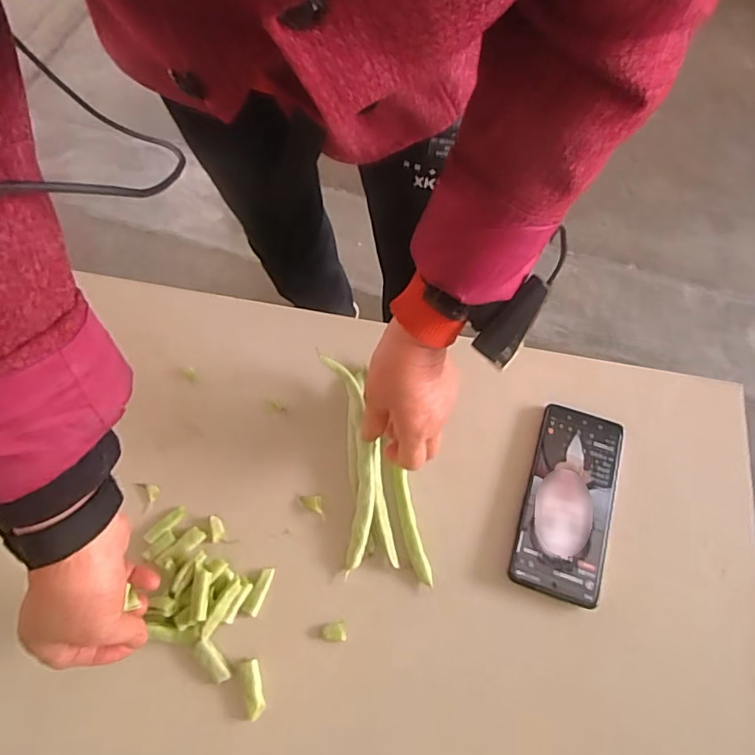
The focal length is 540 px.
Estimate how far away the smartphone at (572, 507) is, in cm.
48.5
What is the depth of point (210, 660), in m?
0.42
